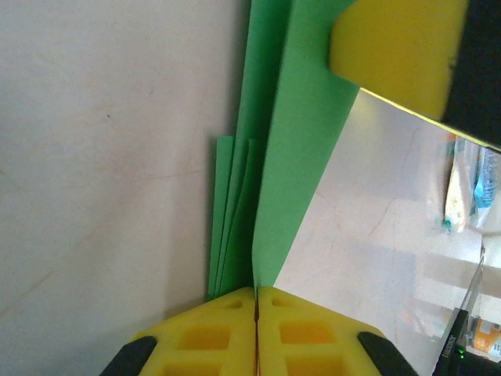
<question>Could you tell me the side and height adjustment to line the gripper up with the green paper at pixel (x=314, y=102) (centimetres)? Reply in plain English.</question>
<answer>Depth aside, aligning with the green paper at pixel (x=314, y=102) needs a move of 1.8 cm to the right and 5.4 cm up.</answer>
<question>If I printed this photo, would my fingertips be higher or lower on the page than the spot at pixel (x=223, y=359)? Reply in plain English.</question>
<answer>The fingertips are higher in the photo.</answer>
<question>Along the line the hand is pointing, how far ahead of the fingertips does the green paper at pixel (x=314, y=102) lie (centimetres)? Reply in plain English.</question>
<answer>The along-axis distance from the fingertips to the green paper at pixel (x=314, y=102) works out to 2.9 cm.</answer>
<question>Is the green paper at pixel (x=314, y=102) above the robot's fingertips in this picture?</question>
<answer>Yes.</answer>
